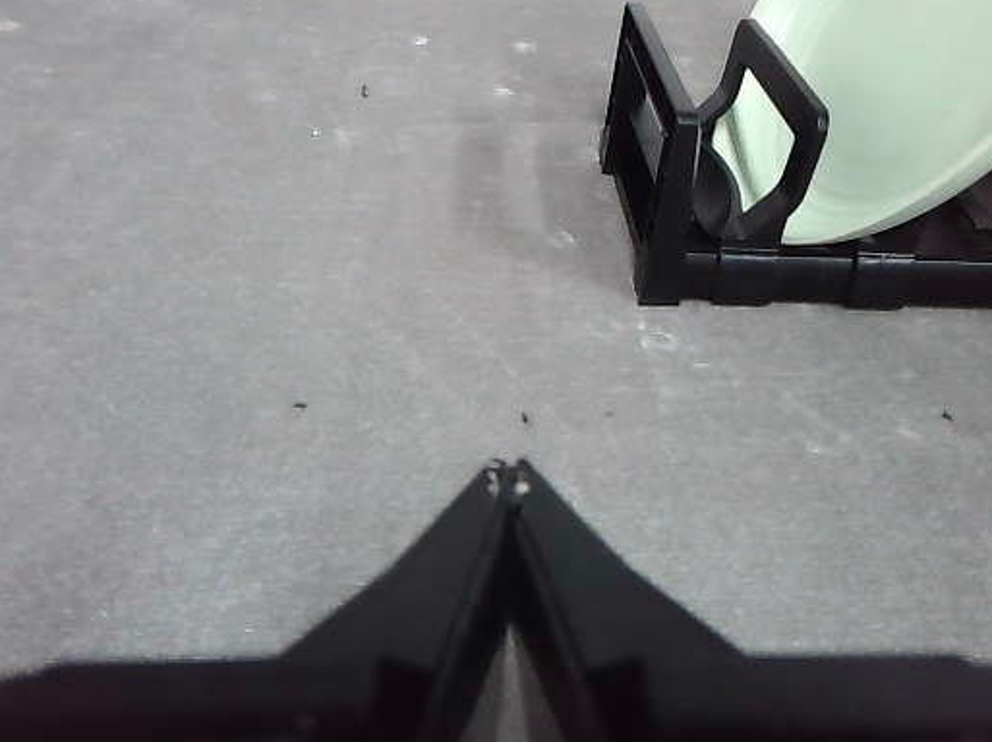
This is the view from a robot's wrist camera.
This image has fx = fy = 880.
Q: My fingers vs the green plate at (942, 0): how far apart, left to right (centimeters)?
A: Right: 16.9 centimeters.
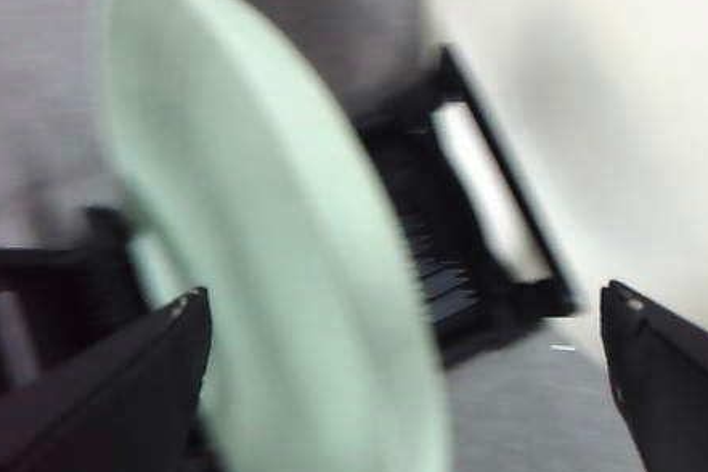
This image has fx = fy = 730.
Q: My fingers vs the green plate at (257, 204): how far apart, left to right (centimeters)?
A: Left: 4.6 centimeters.
